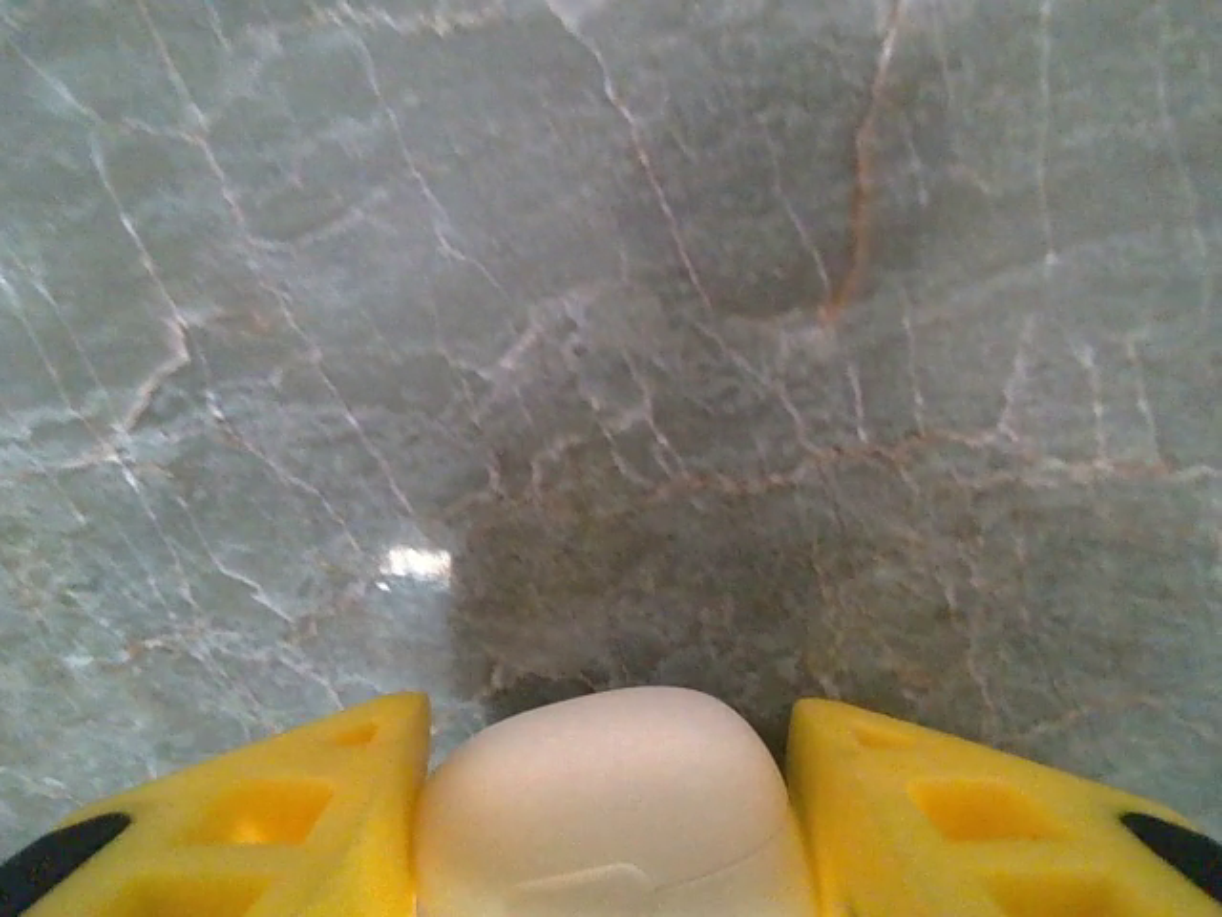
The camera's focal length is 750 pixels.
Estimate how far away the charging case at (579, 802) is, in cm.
8.2
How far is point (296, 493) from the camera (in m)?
0.096
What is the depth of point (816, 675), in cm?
8.9
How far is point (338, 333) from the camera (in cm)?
8.7
